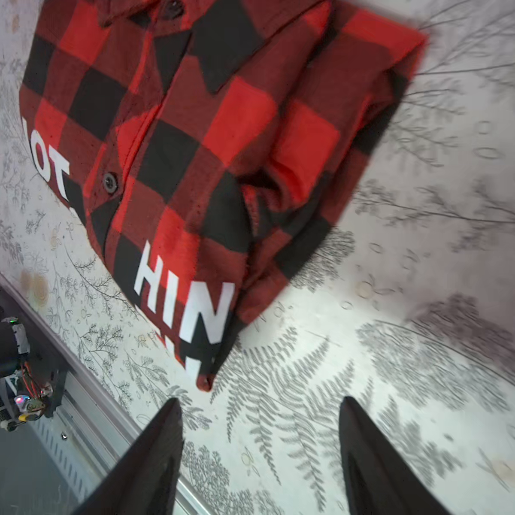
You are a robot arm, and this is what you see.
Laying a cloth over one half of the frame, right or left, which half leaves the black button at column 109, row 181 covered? left
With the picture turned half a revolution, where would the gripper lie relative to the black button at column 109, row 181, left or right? left
